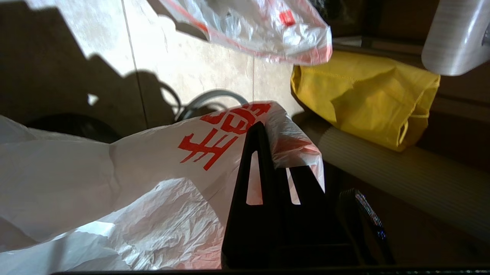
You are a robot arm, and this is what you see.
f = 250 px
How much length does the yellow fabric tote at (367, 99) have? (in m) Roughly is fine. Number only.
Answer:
0.37
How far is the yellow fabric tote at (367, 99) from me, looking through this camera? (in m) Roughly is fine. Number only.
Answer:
0.64
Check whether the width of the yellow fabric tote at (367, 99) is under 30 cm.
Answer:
Yes.
